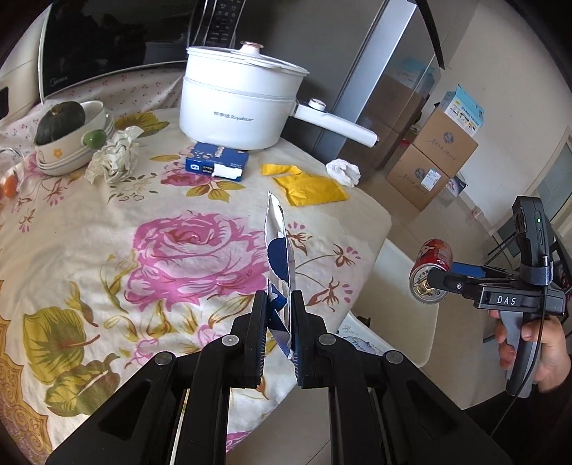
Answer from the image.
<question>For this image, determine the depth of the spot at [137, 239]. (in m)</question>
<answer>0.214 m.</answer>
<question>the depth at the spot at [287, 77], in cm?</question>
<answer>28.2 cm.</answer>
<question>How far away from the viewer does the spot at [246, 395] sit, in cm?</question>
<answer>16.0 cm.</answer>
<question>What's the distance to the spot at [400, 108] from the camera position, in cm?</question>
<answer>66.3 cm.</answer>
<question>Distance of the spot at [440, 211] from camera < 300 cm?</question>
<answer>Yes.</answer>
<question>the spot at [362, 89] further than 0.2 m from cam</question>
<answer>Yes.</answer>
